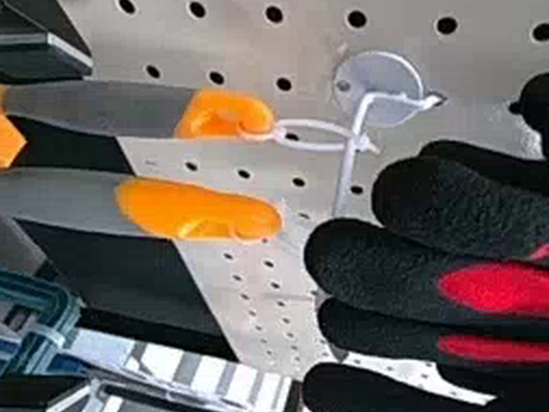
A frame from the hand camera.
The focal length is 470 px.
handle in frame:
Yep.
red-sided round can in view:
Nope.
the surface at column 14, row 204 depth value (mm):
143
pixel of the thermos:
Not found.
